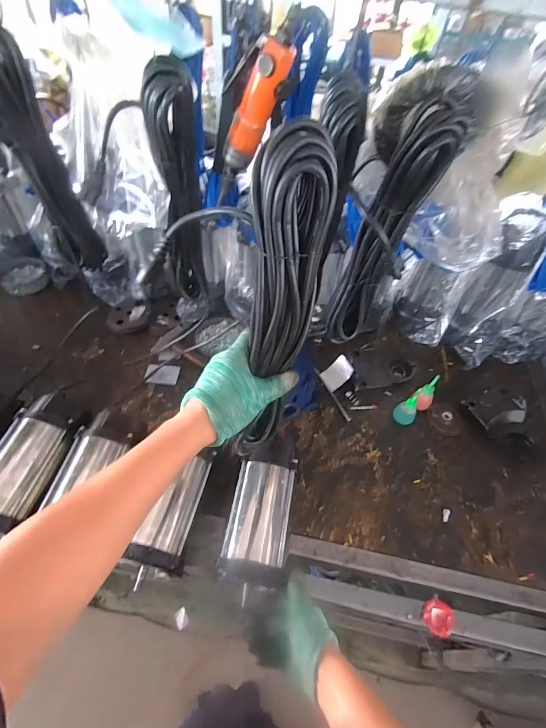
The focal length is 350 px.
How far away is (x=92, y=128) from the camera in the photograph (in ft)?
1.58

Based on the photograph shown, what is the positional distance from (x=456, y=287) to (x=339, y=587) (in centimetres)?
80.0

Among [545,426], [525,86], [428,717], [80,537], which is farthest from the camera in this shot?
[428,717]

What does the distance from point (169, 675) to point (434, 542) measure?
3.644ft

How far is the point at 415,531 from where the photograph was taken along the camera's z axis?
2.339 feet

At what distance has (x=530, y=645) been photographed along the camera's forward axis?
621 mm

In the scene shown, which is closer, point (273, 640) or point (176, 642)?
point (273, 640)

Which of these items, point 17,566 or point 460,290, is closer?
point 17,566

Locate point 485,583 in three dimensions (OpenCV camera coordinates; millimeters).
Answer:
(387, 400, 646)

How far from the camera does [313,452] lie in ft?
2.66

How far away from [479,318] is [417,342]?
175 millimetres

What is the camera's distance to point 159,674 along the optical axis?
47.98 inches

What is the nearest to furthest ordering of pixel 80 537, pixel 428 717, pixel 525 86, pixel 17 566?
pixel 17 566 → pixel 80 537 → pixel 525 86 → pixel 428 717

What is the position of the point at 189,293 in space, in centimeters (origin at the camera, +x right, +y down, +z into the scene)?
(-15.5, -13.1, 65.9)

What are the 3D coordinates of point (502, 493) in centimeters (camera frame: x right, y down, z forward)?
(50.1, 28.2, 77.3)

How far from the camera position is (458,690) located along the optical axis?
1142 mm

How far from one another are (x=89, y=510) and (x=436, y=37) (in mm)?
851

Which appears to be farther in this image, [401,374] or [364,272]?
[401,374]

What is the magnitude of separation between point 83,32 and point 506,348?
1149 millimetres

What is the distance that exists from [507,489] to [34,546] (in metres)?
0.87

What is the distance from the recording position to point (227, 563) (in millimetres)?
568

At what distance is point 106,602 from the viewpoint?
128.0cm

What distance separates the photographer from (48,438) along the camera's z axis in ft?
2.22
